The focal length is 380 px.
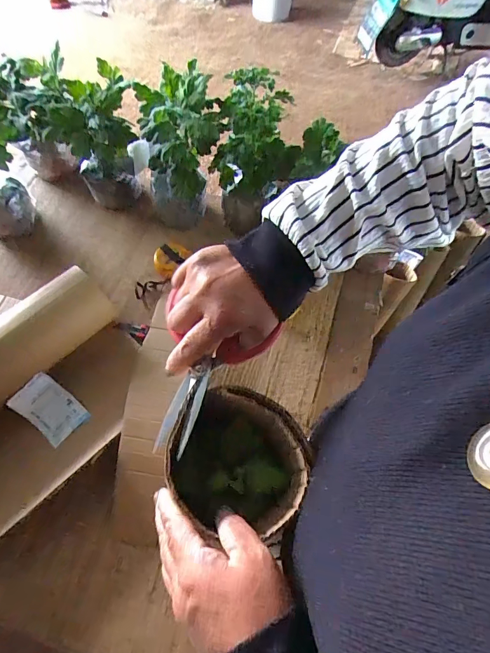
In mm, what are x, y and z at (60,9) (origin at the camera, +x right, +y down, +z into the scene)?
(-1016, -1742, 2074)

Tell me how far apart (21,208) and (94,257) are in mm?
168

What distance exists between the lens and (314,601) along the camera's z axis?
0.222 m

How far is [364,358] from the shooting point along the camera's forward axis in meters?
0.757

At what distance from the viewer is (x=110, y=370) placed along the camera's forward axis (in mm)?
698

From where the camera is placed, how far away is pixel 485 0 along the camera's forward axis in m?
1.853

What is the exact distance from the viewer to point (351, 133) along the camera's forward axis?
203.2 centimetres

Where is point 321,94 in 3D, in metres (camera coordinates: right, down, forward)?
(0.430, -1.312, 2.157)

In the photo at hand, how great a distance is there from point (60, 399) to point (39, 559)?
245 millimetres

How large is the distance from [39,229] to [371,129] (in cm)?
202.1

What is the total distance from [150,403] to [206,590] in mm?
409

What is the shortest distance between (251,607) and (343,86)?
9.373ft

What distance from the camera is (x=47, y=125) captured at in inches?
29.56

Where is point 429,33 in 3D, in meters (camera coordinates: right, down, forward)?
(0.987, -1.569, 2.055)

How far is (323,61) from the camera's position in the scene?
2390 millimetres

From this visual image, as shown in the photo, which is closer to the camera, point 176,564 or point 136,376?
point 176,564

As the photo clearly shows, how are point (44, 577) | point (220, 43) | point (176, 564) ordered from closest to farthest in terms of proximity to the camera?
point (176, 564) < point (44, 577) < point (220, 43)

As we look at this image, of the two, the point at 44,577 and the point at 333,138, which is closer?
the point at 44,577

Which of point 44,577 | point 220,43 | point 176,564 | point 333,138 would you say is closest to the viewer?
point 176,564

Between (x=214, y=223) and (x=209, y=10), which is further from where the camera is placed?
(x=209, y=10)

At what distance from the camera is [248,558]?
0.246 m

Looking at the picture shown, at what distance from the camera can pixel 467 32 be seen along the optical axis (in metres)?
2.118

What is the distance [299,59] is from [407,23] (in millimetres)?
650
